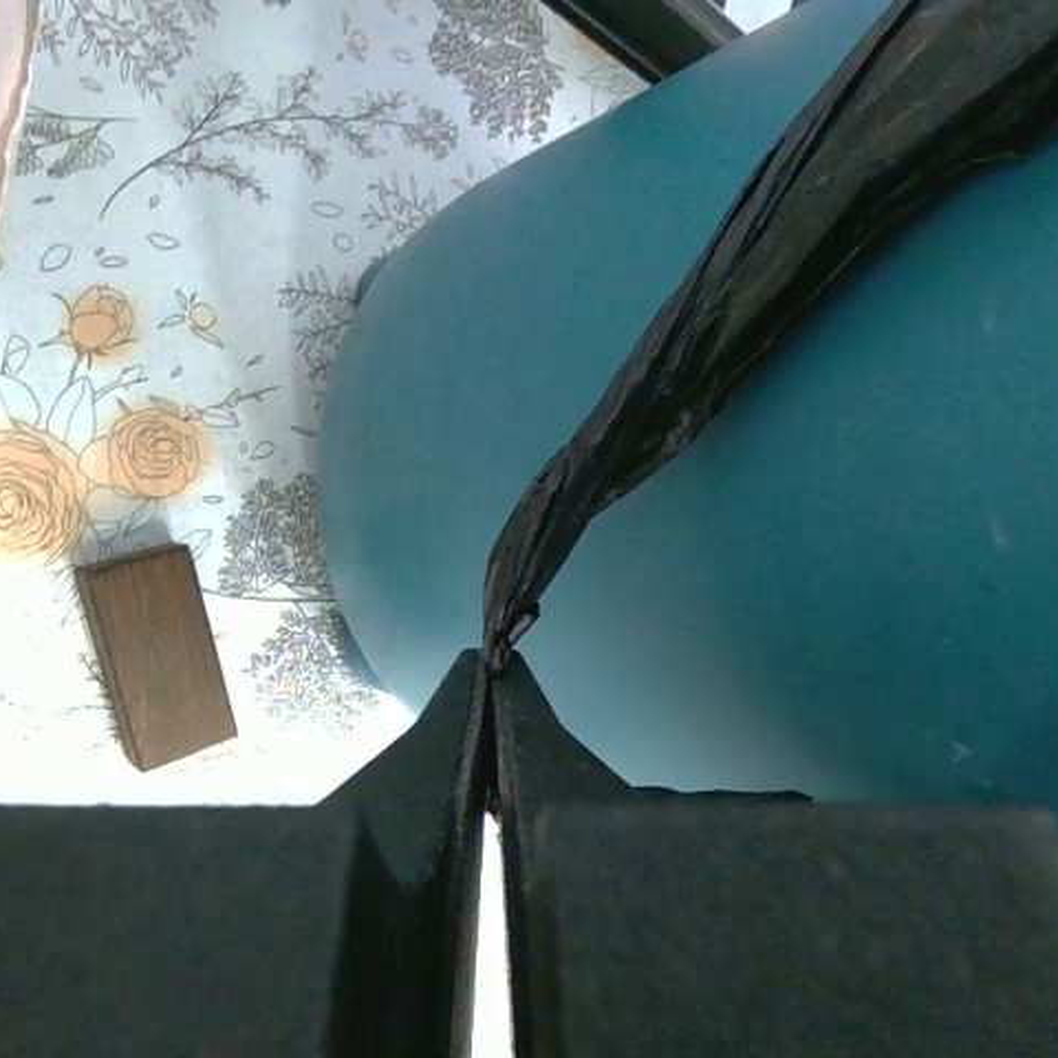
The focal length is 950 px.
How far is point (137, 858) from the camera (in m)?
0.033
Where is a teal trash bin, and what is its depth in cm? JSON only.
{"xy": [1026, 563], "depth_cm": 9.3}
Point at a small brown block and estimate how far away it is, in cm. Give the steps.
Position in the image: (142, 600)
Opposite edges: (130, 556), (183, 754)
Apparent size = √((183 - 130)² + (754 - 556)²) = 205 px
Real size ≈ 5.9 cm
Depth = focal length × real size / apparent size = 950 × 5.9 / 205 = 27.3 cm
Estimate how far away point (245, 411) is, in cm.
29.4
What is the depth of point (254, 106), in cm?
29.0
